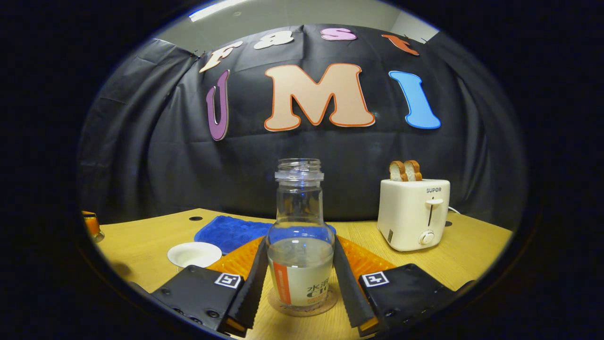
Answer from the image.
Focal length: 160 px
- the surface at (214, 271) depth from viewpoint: 6.3cm
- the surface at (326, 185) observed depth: 48.7cm
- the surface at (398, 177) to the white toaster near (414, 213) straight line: 12.4cm
